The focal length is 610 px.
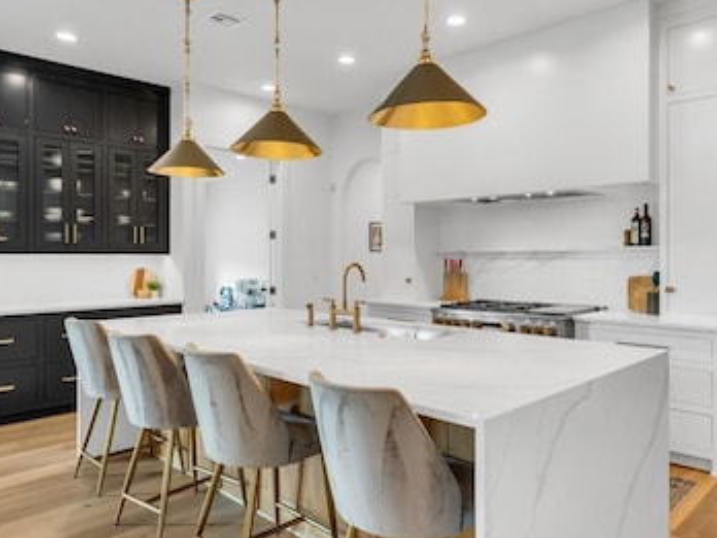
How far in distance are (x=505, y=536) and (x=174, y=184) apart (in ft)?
16.3

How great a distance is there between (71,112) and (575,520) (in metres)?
4.99

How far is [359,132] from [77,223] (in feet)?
9.72

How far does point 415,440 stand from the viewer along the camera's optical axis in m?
1.55

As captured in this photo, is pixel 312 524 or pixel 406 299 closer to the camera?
pixel 312 524

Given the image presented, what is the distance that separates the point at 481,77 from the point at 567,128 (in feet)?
2.93

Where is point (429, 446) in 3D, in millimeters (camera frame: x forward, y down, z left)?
(1572, 464, -188)

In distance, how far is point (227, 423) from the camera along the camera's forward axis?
214 centimetres

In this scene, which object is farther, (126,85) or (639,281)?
(126,85)

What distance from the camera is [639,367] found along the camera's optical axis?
214 centimetres

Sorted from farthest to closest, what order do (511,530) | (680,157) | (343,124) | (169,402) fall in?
(343,124) → (680,157) → (169,402) → (511,530)

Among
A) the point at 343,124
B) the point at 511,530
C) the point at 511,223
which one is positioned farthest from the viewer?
the point at 343,124

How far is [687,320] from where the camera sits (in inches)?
143

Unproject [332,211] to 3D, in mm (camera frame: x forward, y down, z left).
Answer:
(6936, -643, 274)

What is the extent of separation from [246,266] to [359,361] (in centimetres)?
685

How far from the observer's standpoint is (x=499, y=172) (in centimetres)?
454

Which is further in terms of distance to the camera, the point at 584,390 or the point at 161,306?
the point at 161,306

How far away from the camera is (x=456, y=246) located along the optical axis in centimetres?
554

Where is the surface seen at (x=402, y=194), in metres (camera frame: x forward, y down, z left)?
(5.33, -0.64, -0.40)

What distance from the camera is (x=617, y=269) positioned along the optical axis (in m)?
4.42

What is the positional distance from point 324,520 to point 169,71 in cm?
409

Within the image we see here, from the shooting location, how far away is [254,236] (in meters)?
9.10

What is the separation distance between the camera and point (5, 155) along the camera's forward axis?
16.0 ft
